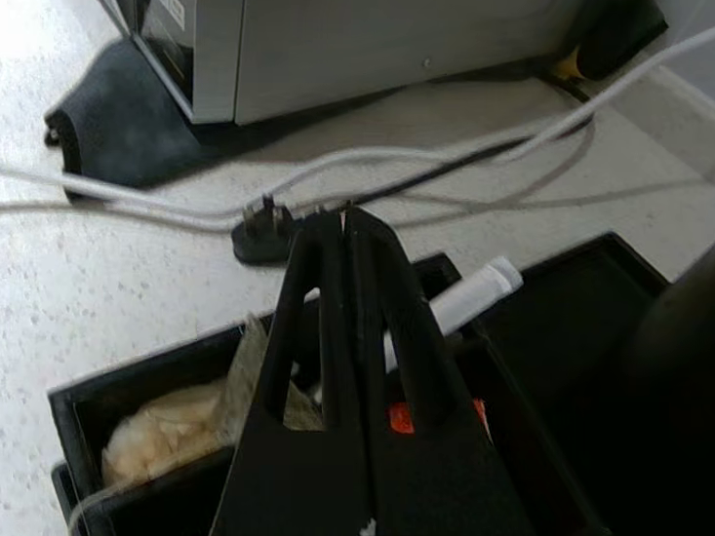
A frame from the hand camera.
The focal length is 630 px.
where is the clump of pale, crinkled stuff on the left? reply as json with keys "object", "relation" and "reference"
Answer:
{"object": "pale crinkled clump", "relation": "in", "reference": "black tray"}
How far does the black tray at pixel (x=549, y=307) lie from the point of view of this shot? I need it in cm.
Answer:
Around 38.4cm.
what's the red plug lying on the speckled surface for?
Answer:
the plug on the speckled surface is black, not red, and i can't tell what it's for.
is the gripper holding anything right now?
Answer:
no, it looks empty
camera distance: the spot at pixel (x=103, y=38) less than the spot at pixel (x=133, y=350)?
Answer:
No.
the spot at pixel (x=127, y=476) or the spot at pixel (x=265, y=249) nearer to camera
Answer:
The spot at pixel (x=127, y=476).
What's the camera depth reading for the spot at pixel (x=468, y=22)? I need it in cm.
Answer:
Around 46.8cm.
